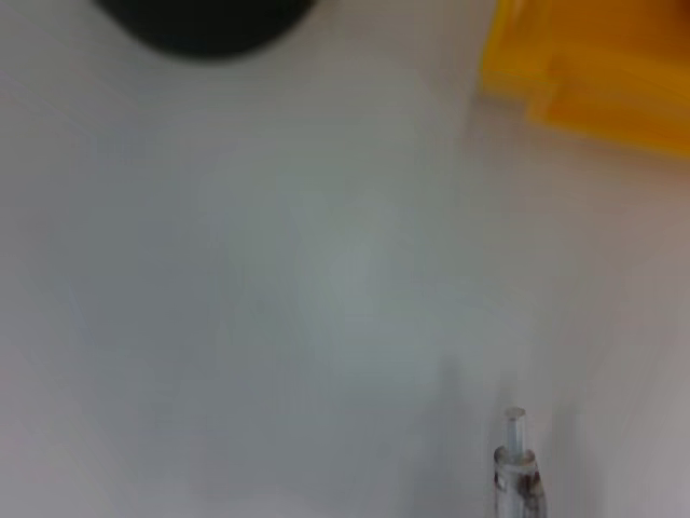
Operator: How far into the scene is pixel x=357, y=462, counting from the camera, in cm? Just the number.
Robot: 20
Operator: How far away from the viewer does pixel x=222, y=247 sit, in cm? Just the number.
Robot: 20
Operator: From this vantage point, how far off is pixel x=126, y=90, in cm? Just the number.
Robot: 20
Operator: What is the direct line distance between pixel x=582, y=251 and pixel x=222, y=247, in cm? Just the number.
Robot: 11
Operator: How far away does pixel x=221, y=396 sit from the point where this was shot, in cm? Just the number.
Robot: 20
